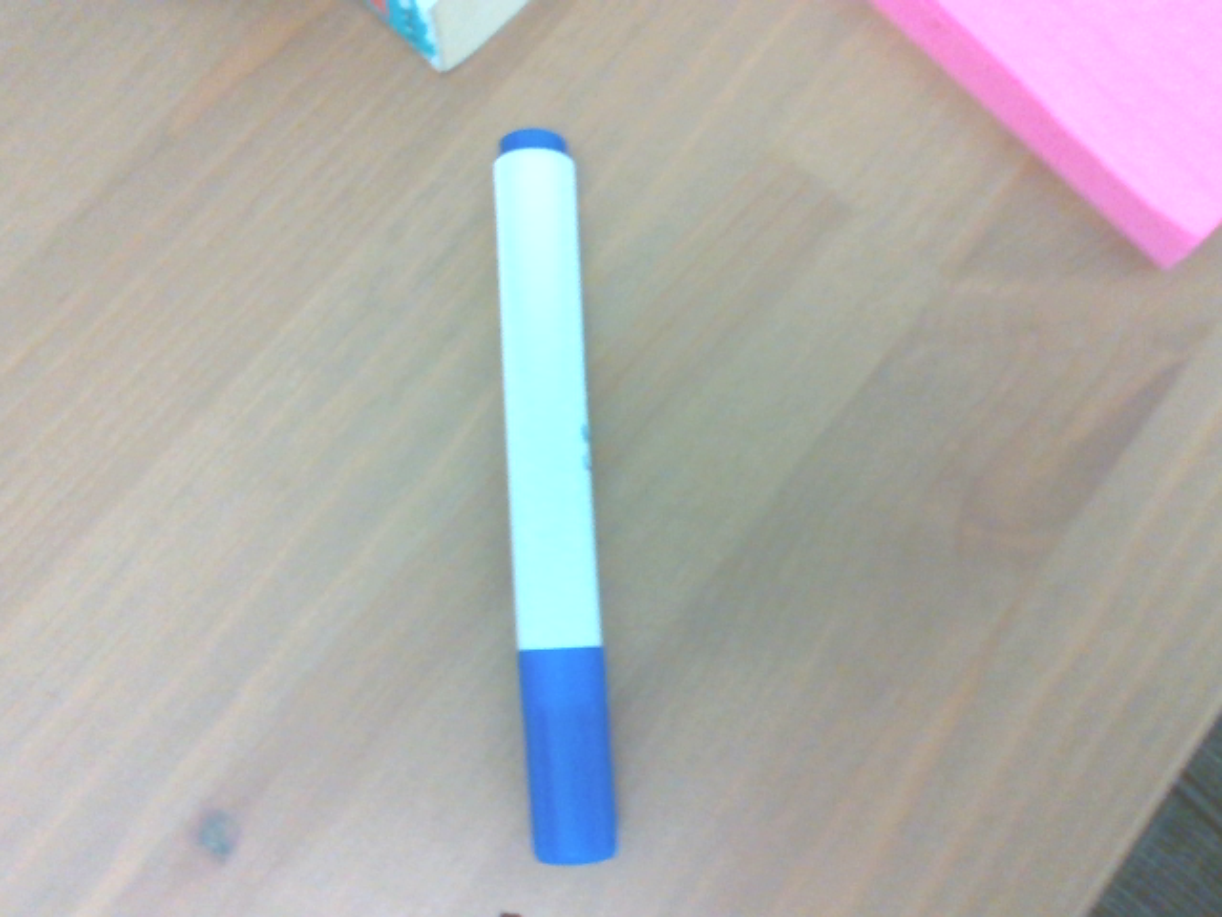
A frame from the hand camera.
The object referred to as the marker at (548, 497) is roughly 132 millimetres long.
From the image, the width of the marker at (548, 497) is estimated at 15 millimetres.
